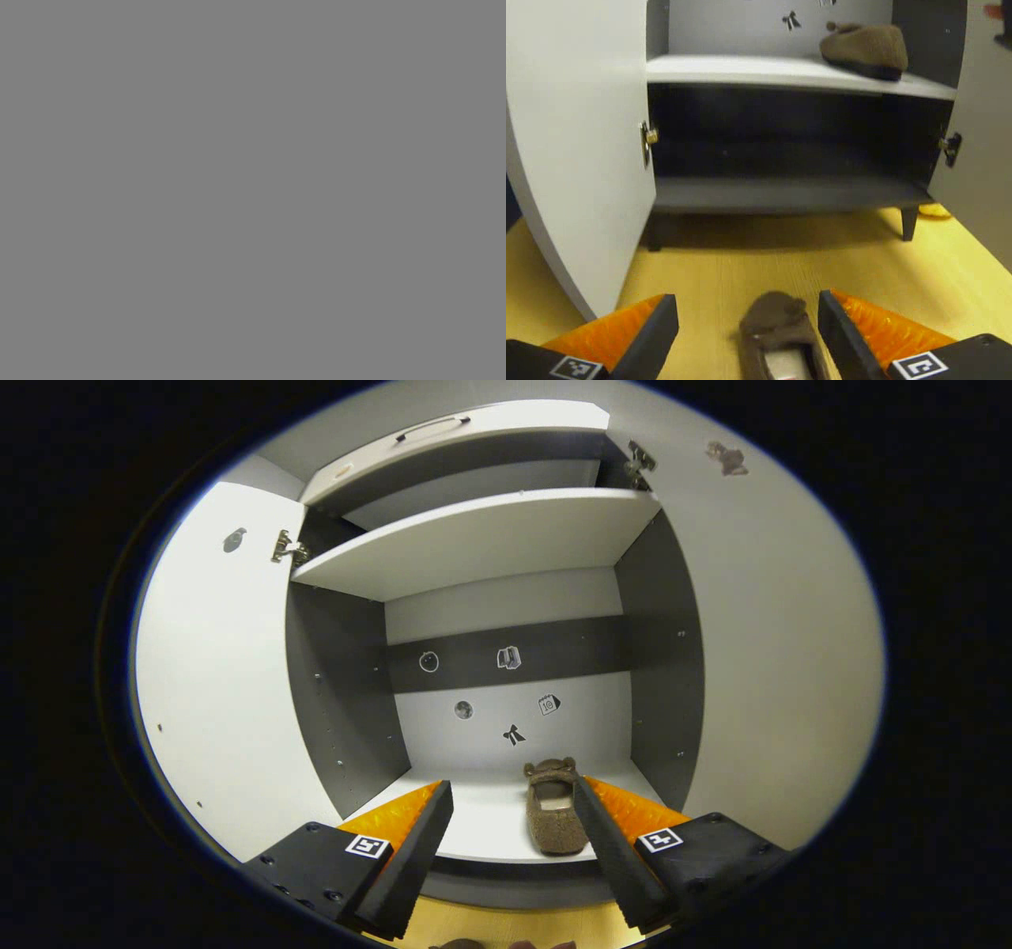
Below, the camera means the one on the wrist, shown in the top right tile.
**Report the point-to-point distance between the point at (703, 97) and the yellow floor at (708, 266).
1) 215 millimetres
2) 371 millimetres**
2) 371 millimetres

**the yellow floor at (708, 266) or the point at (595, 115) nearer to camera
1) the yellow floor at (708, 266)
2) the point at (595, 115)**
2) the point at (595, 115)

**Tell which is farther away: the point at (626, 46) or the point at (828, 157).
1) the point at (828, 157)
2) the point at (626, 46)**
1) the point at (828, 157)

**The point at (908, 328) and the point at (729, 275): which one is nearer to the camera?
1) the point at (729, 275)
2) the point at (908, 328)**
2) the point at (908, 328)

